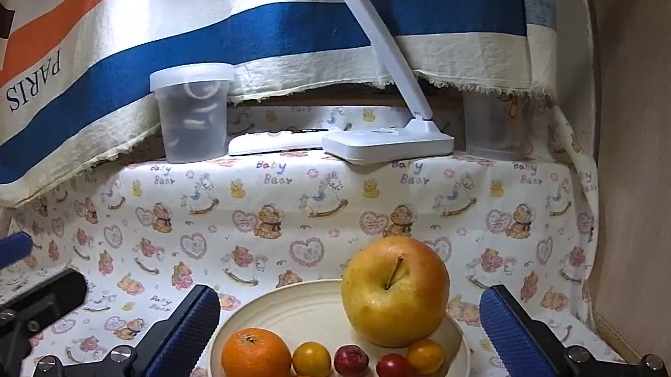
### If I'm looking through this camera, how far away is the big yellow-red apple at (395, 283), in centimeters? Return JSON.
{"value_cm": 22.2}

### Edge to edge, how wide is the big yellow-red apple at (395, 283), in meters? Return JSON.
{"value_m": 0.083}

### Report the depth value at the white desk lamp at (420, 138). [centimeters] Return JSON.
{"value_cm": 31.1}

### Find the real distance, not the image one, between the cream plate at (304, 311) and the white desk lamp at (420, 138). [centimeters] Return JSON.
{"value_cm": 20.8}

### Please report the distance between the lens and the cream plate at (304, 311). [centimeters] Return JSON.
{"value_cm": 28.7}

